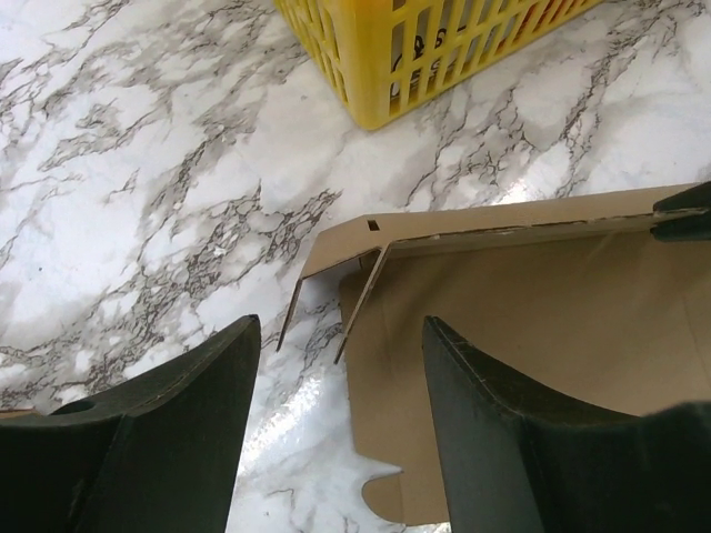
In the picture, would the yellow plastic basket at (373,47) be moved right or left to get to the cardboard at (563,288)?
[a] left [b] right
b
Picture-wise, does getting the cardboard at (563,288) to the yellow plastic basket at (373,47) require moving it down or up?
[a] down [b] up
b
